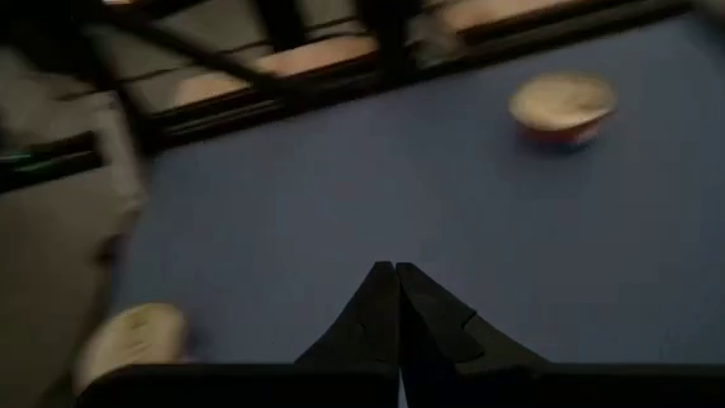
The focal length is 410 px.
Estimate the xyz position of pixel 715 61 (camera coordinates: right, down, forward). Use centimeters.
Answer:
(38.5, -15.6, 45.0)

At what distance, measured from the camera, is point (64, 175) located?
63.1 cm

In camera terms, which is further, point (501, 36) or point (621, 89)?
point (501, 36)

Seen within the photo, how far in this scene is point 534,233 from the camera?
0.371 meters

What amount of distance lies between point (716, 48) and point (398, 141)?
0.368 metres

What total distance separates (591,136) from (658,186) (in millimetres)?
83

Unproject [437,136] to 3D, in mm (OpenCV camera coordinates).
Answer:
(88, -79, 481)

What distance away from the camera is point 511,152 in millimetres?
438

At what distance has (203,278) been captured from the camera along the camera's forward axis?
0.427 metres

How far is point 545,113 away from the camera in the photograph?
0.411m

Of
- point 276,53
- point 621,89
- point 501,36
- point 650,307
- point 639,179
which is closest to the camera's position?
point 650,307

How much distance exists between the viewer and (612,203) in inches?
14.64

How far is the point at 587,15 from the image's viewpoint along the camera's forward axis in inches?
21.74

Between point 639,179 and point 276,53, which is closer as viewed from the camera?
point 639,179

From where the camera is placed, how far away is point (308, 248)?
420 millimetres

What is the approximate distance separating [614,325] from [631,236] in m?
0.085

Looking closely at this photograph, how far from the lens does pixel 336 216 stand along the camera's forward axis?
17.29 inches

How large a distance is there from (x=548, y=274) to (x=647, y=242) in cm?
8.6

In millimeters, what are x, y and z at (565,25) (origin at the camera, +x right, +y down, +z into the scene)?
(270, -237, 547)

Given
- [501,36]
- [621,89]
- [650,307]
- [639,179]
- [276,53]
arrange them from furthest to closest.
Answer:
1. [276,53]
2. [501,36]
3. [621,89]
4. [639,179]
5. [650,307]

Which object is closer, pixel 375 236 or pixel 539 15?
pixel 375 236

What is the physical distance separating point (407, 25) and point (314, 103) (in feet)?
0.514

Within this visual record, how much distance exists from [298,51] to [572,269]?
0.524 metres
